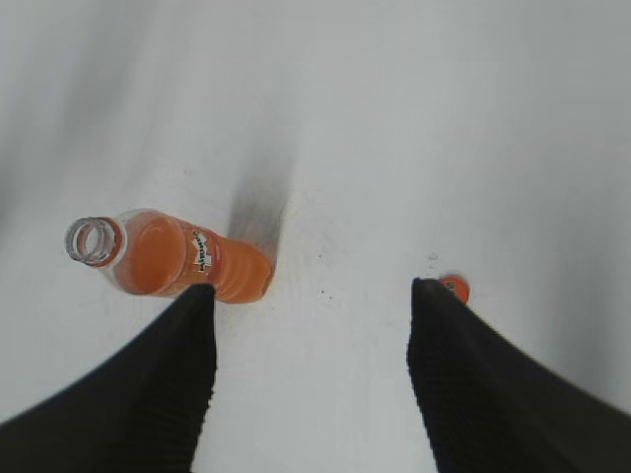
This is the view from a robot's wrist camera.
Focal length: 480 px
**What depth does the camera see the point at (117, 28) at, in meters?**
about 0.618 meters

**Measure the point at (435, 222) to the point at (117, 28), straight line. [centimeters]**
about 46.7 centimeters

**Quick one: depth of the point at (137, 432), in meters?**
about 0.070 meters

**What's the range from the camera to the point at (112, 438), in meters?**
about 0.062 meters

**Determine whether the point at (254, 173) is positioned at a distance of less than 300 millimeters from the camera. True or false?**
false

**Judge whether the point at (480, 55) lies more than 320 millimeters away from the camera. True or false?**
true

